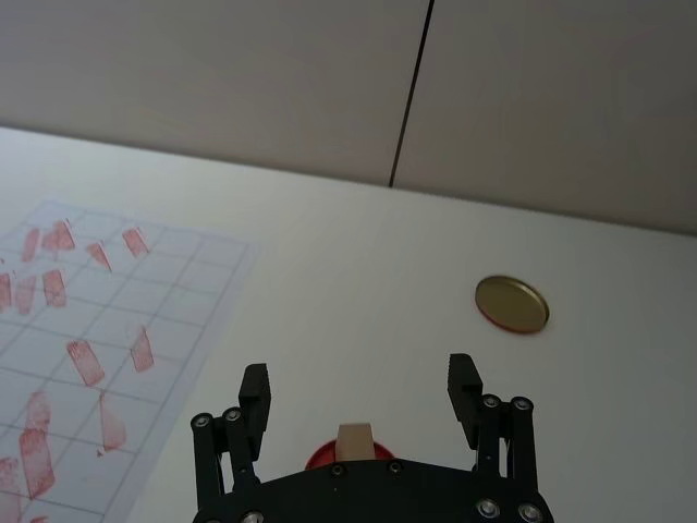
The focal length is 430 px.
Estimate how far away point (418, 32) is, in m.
0.38
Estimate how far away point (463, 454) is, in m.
0.28
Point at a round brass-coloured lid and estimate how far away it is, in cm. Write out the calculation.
Position in the image: (511, 302)
Endpoints: (476, 287), (547, 322)
Apparent size = sqrt((547 - 476)**2 + (322 - 287)**2) = 79 px
True size ~ 6.5 cm
Depth = focal length * true size / apparent size = 430 * 6.5 / 79 = 35.4 cm
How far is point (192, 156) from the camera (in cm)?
47.8
